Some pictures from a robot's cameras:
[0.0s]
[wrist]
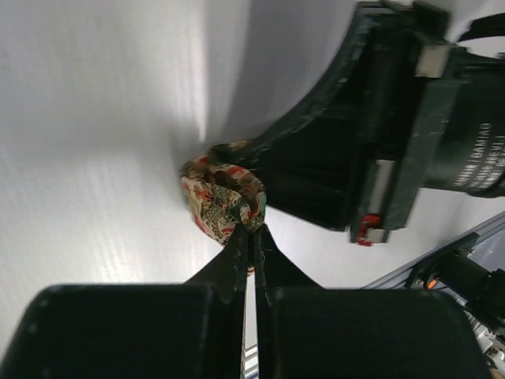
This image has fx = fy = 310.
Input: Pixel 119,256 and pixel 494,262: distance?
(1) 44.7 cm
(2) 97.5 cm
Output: (2)
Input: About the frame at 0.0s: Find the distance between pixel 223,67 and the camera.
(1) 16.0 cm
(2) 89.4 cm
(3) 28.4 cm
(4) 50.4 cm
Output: (1)
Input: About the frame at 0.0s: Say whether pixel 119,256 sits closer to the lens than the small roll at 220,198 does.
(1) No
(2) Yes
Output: (1)
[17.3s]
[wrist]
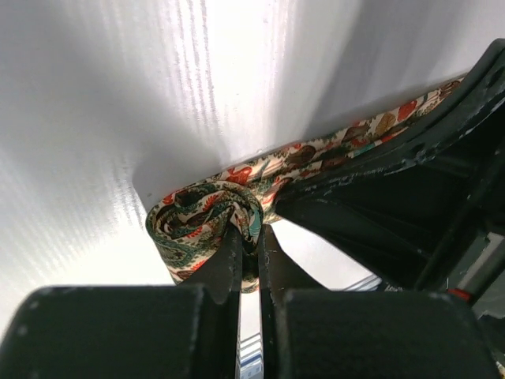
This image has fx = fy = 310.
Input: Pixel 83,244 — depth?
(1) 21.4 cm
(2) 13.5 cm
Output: (2)
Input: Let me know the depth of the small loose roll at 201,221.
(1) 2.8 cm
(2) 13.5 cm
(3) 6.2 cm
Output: (2)
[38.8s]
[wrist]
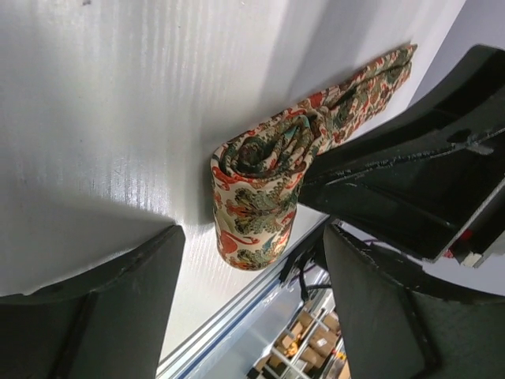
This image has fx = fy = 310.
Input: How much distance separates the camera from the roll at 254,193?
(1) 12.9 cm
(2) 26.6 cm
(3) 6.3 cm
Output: (1)
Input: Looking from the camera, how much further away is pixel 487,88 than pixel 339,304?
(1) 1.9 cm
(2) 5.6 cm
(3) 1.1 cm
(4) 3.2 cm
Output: (4)
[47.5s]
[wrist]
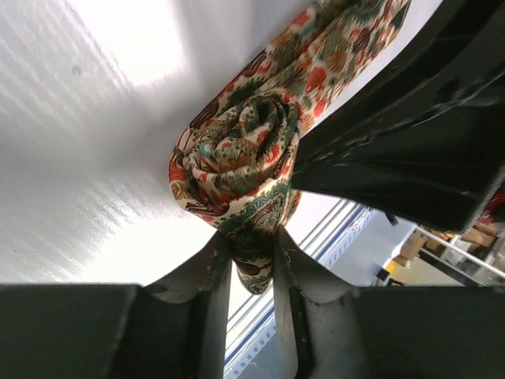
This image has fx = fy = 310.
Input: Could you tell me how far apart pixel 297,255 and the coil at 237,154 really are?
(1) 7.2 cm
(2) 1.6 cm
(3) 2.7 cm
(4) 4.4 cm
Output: (4)
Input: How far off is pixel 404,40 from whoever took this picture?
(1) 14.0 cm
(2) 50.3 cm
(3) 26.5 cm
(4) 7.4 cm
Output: (3)
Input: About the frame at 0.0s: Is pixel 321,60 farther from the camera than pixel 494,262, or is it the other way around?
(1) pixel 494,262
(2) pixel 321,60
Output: (1)
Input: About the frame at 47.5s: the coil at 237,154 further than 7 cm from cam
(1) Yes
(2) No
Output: (1)
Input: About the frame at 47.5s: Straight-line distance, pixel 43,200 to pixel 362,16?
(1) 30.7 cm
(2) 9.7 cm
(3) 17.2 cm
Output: (3)
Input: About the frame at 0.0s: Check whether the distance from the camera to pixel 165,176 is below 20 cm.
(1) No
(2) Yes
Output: (2)
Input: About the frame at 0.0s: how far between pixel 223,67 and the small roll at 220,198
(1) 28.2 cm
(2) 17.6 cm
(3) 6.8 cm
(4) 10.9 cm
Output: (3)
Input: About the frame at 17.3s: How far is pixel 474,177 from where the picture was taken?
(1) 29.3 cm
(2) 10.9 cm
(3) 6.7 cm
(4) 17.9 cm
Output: (2)
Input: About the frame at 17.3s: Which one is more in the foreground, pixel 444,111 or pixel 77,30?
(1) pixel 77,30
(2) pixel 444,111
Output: (1)
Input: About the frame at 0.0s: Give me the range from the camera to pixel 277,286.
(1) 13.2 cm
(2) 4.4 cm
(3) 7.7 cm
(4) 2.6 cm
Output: (3)
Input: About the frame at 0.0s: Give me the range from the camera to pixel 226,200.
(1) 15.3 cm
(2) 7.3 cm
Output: (1)
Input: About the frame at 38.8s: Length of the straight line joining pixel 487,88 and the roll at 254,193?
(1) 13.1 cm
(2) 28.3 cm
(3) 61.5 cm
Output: (1)
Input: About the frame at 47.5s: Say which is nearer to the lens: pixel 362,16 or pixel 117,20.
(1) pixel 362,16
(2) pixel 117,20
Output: (2)
